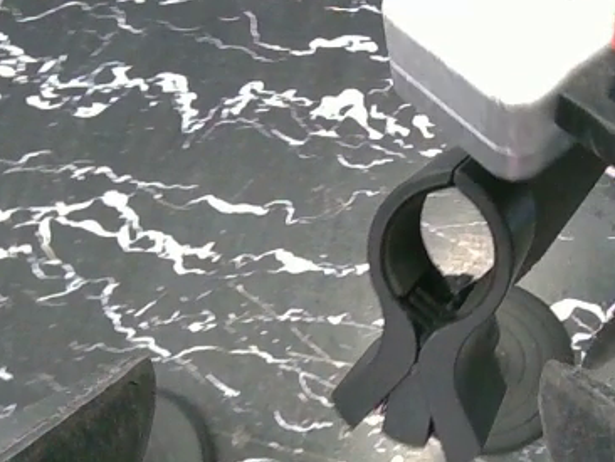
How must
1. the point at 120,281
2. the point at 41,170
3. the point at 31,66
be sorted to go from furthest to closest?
the point at 31,66 > the point at 41,170 > the point at 120,281

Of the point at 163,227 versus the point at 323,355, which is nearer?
the point at 323,355

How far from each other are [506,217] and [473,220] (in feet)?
0.918

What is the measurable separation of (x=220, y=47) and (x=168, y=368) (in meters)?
0.263

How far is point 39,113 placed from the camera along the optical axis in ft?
1.942

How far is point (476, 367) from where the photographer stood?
0.690 ft

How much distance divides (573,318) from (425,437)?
0.761 feet

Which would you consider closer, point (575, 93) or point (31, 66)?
point (575, 93)

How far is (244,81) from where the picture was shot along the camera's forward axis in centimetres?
54.0

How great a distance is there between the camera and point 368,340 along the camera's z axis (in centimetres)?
43.8

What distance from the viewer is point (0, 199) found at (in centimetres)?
57.3

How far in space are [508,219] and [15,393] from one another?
45.1 centimetres

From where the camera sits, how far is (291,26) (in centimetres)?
54.4

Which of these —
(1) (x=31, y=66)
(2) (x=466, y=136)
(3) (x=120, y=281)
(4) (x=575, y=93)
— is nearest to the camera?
(4) (x=575, y=93)

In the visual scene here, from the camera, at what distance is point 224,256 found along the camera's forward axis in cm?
49.3

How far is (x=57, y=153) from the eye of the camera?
1.874ft

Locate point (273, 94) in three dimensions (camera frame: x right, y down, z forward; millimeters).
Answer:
(-26, -105, 527)

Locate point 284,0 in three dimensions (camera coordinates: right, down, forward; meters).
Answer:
(-0.017, -0.185, 0.554)

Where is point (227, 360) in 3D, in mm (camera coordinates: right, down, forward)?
(-56, 92, 464)

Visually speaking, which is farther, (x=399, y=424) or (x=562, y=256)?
(x=562, y=256)

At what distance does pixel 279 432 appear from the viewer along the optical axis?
1.428 ft

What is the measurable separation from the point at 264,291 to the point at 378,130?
0.473 feet
